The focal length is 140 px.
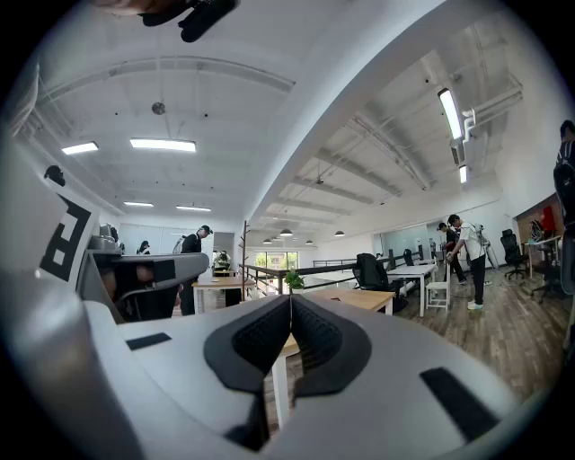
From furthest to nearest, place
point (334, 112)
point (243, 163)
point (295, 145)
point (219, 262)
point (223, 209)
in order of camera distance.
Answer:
point (223, 209)
point (219, 262)
point (243, 163)
point (295, 145)
point (334, 112)

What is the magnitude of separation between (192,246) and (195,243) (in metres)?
0.07

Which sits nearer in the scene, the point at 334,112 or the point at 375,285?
the point at 334,112

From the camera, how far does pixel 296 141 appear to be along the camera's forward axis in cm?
121.9

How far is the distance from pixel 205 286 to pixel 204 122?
313.4cm

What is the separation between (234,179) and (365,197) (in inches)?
226.06

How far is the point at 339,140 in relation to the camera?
2.74 meters

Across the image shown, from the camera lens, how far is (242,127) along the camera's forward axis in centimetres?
238.4

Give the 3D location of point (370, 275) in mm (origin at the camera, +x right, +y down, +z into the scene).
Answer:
(1239, 713, 1856)

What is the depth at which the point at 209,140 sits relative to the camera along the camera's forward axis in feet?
8.50

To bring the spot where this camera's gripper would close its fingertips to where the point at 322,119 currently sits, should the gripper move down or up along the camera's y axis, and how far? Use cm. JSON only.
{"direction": "up", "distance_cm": 92.7}

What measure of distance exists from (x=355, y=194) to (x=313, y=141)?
5.39m

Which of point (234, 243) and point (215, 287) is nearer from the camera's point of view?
point (215, 287)

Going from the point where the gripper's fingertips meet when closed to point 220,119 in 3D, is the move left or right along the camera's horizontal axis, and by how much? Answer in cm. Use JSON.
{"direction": "left", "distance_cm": 138.3}

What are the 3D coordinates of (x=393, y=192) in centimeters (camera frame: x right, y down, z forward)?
(421.8, -149.4, 469.5)

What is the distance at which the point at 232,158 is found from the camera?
3299 mm

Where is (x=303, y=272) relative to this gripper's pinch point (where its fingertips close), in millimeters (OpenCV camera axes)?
(171, 492, 1542)

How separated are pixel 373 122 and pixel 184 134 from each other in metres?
3.95

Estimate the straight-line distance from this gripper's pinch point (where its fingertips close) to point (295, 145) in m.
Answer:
1.46

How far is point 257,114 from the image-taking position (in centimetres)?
213.1

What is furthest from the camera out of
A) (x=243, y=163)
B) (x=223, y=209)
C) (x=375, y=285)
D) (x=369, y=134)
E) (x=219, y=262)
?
(x=223, y=209)

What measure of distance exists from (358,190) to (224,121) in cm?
535.2

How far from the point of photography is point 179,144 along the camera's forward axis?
5.225ft

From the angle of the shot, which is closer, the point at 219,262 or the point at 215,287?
the point at 215,287

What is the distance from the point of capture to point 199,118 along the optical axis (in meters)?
1.96

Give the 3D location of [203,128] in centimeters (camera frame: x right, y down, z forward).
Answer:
(-186.8, -216.6, 224.4)

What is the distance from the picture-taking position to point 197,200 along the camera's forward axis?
5174mm
